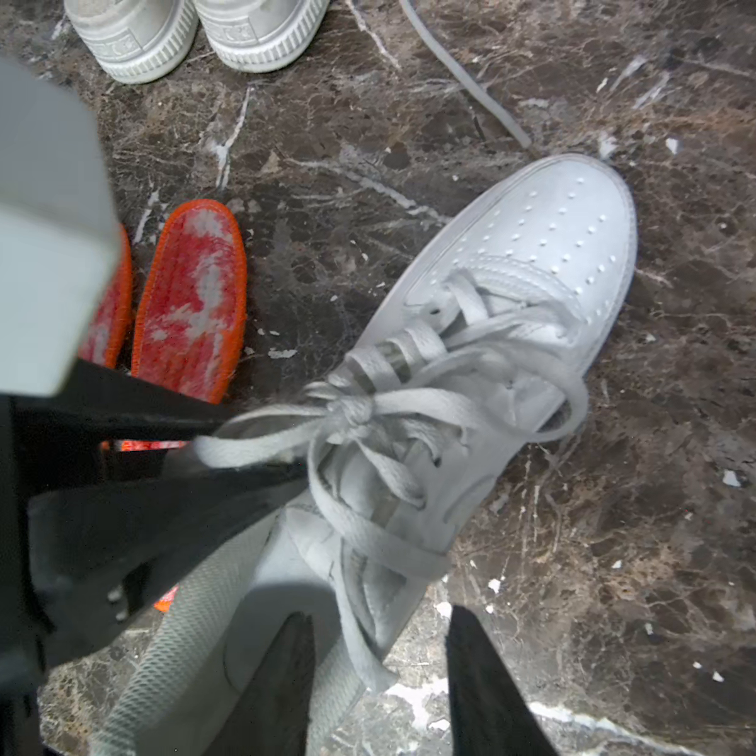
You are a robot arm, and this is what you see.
Question: How far apart sideways are the gripper tips and the shoe at <138, 35>, and in what direction? (in cm)
Answer: For the fingers to line up with the shoe at <138, 35>, the hand should shift 16.1 cm to the left.

Question: If the gripper moves 20 cm in the direction it points, is it still short of the shoe at <138, 35>, or not?
Answer: yes

